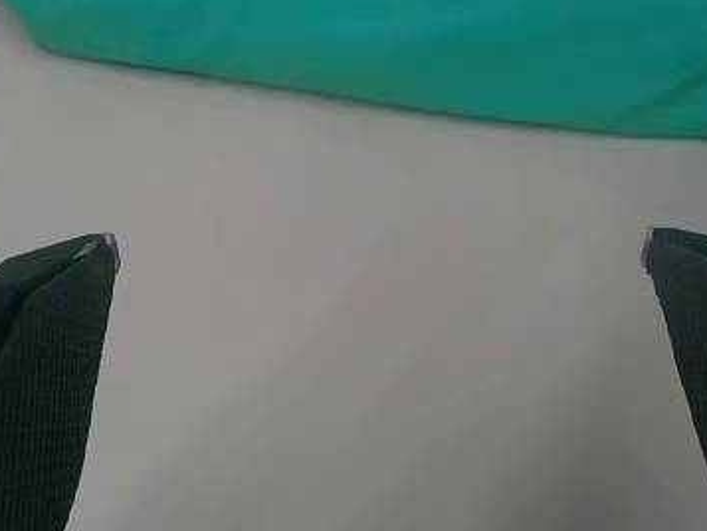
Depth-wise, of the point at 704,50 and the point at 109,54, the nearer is the point at 704,50.
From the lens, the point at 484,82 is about 20.8cm away.
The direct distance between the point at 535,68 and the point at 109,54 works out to 13.9cm.
